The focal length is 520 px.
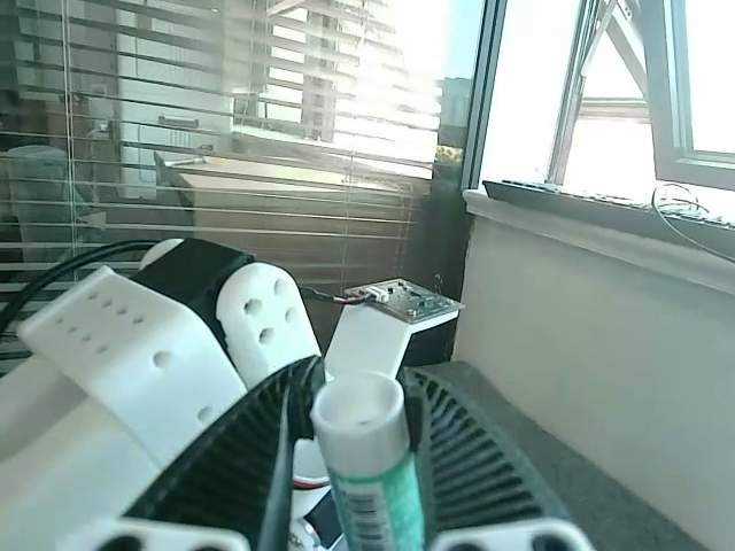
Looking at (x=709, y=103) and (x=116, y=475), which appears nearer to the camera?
(x=116, y=475)

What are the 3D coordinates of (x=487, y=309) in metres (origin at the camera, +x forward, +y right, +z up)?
(0.755, 0.156, -0.049)

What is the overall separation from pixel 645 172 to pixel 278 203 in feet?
2.419

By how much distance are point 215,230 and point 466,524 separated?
617 millimetres

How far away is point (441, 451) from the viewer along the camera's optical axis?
0.094 meters

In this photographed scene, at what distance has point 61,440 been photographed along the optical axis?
12.4 centimetres

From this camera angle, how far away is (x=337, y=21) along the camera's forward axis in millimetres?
646

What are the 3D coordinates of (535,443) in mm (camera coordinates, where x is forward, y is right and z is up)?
(625, 187, -202)

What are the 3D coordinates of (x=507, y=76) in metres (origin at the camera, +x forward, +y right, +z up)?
(0.746, 0.182, 0.287)

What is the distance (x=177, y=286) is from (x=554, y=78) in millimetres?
780

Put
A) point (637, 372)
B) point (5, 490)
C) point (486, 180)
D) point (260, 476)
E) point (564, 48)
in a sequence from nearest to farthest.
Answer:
1. point (260, 476)
2. point (5, 490)
3. point (637, 372)
4. point (486, 180)
5. point (564, 48)

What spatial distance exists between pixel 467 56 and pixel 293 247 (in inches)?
14.41

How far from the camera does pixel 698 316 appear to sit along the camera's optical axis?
0.483 m

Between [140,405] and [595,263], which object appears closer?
[140,405]

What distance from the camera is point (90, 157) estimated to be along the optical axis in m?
0.558

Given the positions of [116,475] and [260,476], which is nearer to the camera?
[260,476]

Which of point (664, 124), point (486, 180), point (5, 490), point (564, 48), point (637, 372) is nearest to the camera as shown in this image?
point (5, 490)

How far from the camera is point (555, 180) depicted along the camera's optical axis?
84.0 cm

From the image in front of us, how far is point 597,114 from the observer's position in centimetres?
119.0

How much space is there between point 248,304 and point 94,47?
519 millimetres

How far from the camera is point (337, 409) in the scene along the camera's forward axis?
111mm

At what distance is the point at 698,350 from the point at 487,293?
1.005 ft

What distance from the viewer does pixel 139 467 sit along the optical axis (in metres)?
0.135
